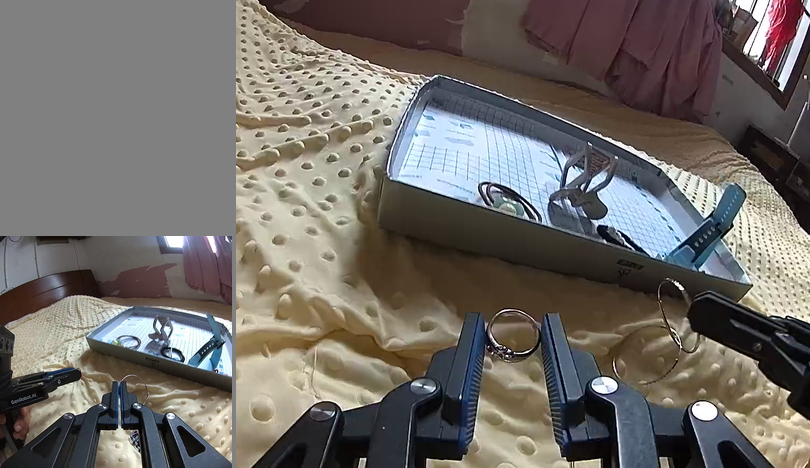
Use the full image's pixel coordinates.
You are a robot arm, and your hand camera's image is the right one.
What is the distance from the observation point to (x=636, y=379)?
0.18m

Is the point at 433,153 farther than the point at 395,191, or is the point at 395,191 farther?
the point at 433,153

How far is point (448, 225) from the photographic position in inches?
7.16

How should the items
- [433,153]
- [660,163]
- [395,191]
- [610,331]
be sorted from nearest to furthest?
[395,191], [610,331], [433,153], [660,163]

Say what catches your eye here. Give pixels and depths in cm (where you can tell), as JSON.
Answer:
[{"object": "hoop", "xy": [674, 314]}, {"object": "grey tray", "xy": [495, 243], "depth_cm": 19.3}, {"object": "small stone", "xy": [513, 337], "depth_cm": 16.7}]

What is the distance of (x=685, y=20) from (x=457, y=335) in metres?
1.41

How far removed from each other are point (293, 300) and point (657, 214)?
37.1 centimetres

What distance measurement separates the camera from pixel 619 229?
307 mm

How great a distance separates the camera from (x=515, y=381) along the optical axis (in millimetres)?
152

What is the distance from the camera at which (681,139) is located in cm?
108.8

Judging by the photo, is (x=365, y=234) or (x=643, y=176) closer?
(x=365, y=234)

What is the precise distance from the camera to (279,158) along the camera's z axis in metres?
0.19

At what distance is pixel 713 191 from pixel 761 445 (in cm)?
56.0

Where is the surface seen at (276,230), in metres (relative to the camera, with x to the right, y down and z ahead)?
(-0.133, -0.002, 0.145)

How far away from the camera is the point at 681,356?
195 millimetres

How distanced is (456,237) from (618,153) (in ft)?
1.08

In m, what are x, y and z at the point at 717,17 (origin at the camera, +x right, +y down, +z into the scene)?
(0.886, -0.974, 1.073)

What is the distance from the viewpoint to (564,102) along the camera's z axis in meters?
0.98
